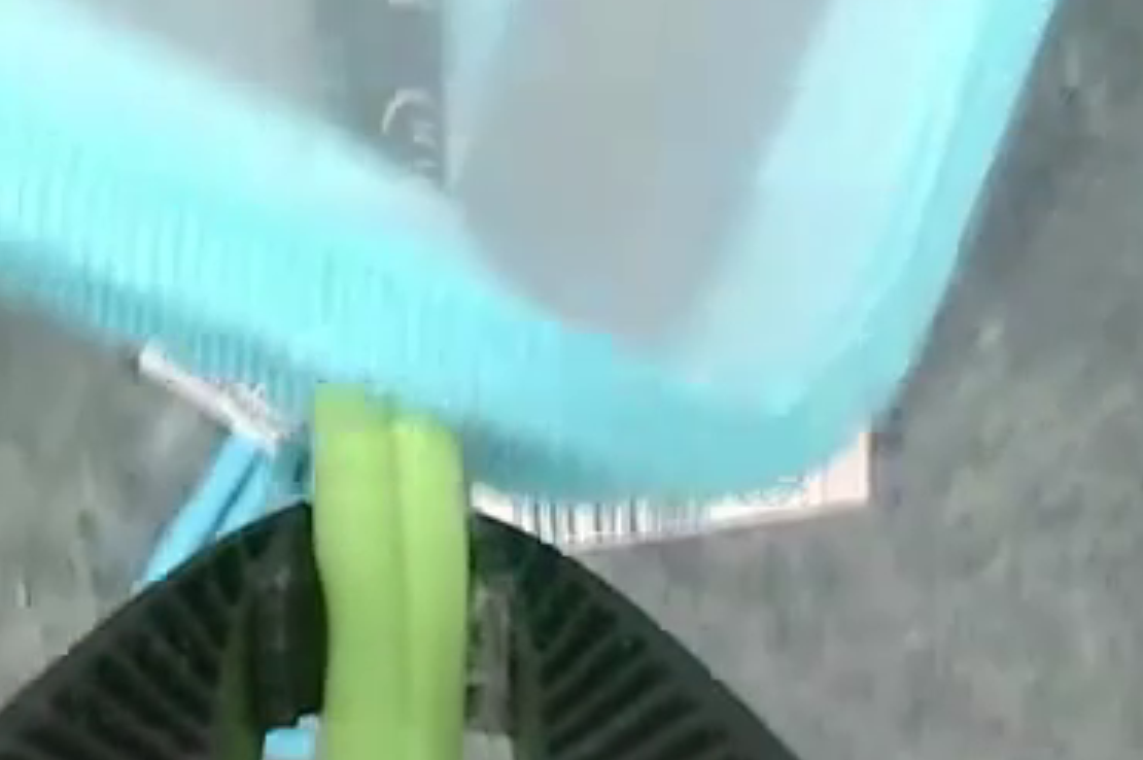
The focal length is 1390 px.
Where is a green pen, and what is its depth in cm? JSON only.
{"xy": [387, 739], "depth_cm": 12.2}
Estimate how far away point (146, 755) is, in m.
0.10
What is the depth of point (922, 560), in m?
0.23
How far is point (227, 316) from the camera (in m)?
0.12
